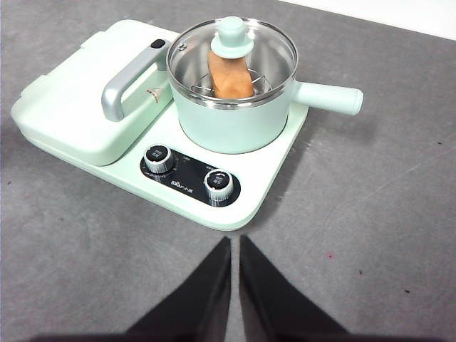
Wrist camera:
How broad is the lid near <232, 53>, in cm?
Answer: 10.7
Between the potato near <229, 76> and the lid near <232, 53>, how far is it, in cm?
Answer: 2.8
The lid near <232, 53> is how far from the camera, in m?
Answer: 0.362
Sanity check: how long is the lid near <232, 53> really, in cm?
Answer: 15.3
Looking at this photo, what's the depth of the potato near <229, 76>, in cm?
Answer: 38.1
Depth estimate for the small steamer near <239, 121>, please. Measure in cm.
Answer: 36.2
